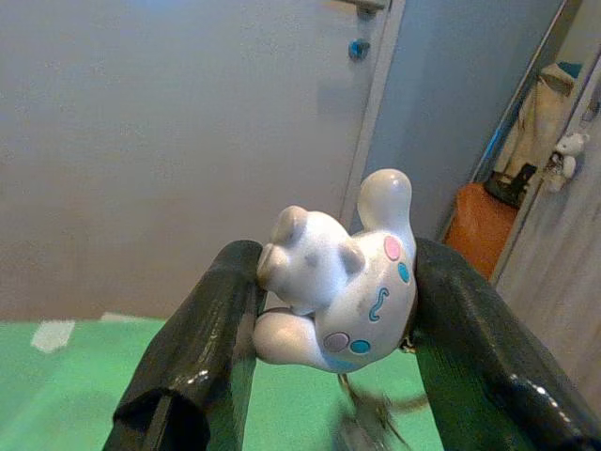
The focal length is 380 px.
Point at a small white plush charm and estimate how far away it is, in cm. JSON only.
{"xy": [347, 287], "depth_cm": 8.0}
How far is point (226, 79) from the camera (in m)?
0.774
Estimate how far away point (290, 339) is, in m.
0.082
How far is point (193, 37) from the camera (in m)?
0.721
